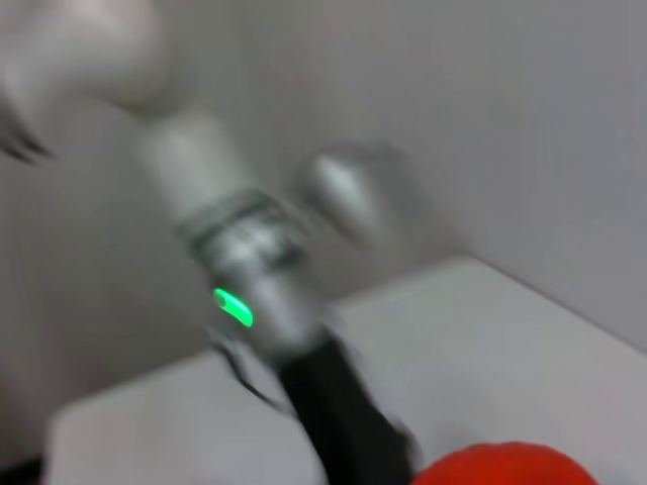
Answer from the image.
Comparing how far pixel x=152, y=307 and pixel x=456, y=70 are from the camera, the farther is pixel x=152, y=307.
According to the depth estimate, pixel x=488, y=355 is 65.5cm from the camera.
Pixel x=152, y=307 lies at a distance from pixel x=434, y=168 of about 68.2cm.
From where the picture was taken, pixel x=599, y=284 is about 63.5cm away.
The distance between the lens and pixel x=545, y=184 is 66.9cm.
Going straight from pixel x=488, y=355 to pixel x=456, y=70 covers 35.0cm.
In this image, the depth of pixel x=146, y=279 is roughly 123.1cm.
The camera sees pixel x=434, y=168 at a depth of 88.0cm.
